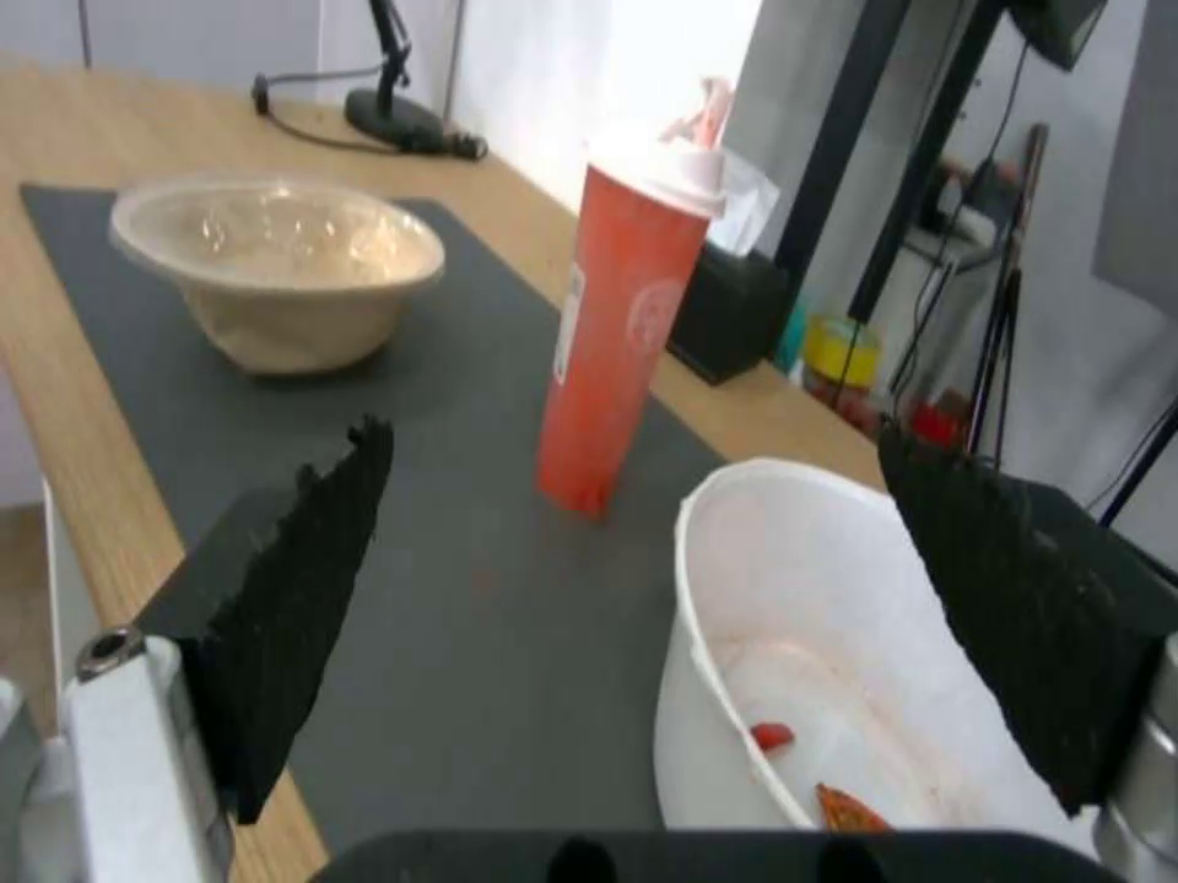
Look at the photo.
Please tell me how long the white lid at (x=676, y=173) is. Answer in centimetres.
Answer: Approx. 7.4 cm.
